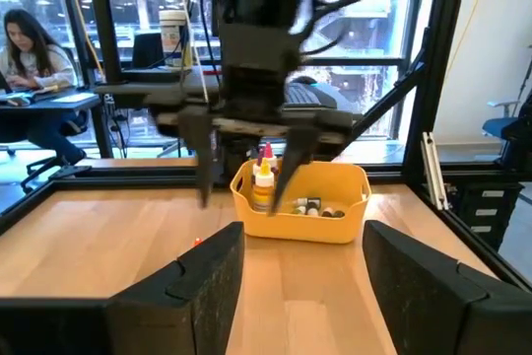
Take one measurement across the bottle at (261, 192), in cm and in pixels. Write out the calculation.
Real size ≈ 7.2 cm
Edges: (257, 211), (269, 164)
Size in the image = √((269 − 257)² + (211 − 164)²) = 49 px
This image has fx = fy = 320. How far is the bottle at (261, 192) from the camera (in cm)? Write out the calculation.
Depth = focal length × real size / size in the image = 320 × 7.2 / 49 = 47.0 cm
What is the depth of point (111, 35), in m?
0.886
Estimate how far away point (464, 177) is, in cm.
65.9
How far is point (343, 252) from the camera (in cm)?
46.1
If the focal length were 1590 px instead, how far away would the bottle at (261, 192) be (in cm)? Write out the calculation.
Depth = focal length × real size / size in the image = 1590 × 7.2 / 49 = 233.6 cm
